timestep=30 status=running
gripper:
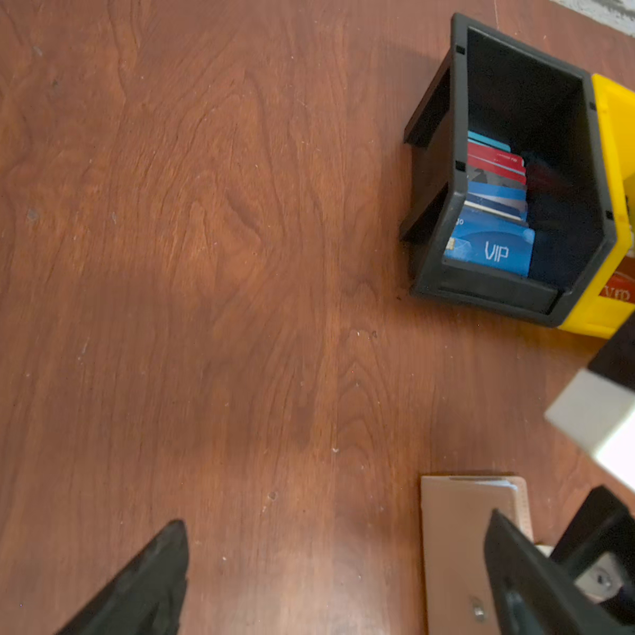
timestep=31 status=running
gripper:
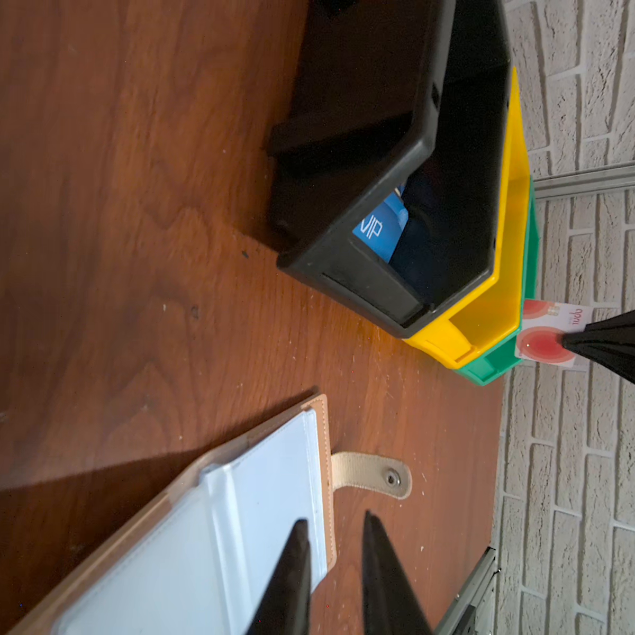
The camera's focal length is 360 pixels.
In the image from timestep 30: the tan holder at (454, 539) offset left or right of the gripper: right 67 mm
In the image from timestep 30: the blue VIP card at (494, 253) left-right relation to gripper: right
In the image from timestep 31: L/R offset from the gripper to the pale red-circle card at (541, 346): right 220 mm
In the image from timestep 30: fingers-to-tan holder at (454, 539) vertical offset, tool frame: down 100 mm
